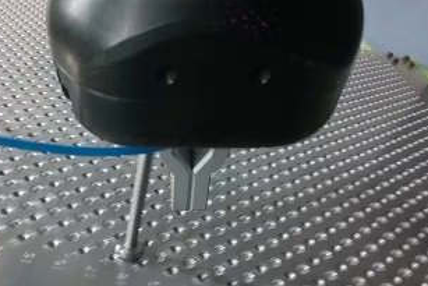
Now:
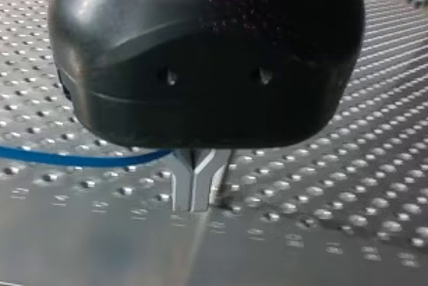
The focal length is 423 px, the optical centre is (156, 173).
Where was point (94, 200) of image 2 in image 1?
[26, 251]
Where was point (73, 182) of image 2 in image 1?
[13, 235]
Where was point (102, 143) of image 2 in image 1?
[48, 200]
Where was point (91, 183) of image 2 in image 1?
[28, 236]
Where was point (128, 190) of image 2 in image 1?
[58, 243]
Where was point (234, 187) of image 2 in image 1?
[151, 244]
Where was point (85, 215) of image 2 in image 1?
[15, 264]
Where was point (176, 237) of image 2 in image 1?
out of view
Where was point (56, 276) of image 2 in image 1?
out of view
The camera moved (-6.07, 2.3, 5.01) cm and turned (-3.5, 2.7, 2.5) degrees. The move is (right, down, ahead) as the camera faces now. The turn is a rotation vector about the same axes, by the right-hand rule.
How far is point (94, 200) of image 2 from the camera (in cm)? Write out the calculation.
In image 1: (26, 251)
Lens distortion: small
Corrected for the turn = (26, 251) rotated by (3.5, -2.7, -2.5) degrees = (8, 232)
Shift in x = 8 - 94 = -86 px
Pixels from centre = 8 - 156 = -148 px
Depth = (focal length * move right - pixels from centre * move ahead) / shift = (423 * (-6.07) - (-148) * 5.01) / (-86) = (-2567.61 - (-741.48)) / (-86) = -1826.13 / (-86) = 21.2 cm
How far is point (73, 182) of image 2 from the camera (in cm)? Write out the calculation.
In image 1: (13, 235)
Lens distortion: small
Corrected for the turn = (13, 235) rotated by (3.5, -2.7, -2.5) degrees = (-6, 216)
Shift in x = -6 - 73 = -79 px
Pixels from centre = -6 - 156 = -162 px
Depth = (focal length * move right - pixels from centre * move ahead) / shift = (423 * (-6.07) - (-162) * 5.01) / (-79) = (-2567.61 - (-811.62)) / (-79) = -1755.99 / (-79) = 22.2 cm
